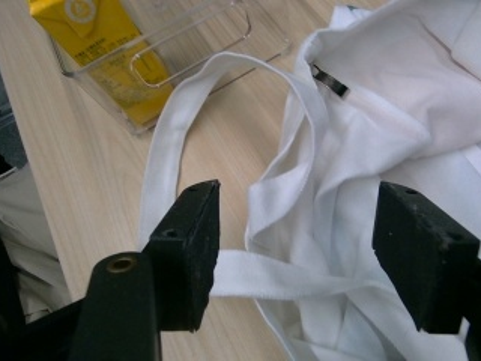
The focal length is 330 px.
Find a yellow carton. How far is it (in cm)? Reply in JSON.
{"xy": [89, 26], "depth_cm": 17.7}
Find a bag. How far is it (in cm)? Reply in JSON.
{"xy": [405, 131], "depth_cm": 19.6}
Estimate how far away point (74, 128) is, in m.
0.275
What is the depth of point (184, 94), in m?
0.239
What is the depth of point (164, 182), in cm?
23.5
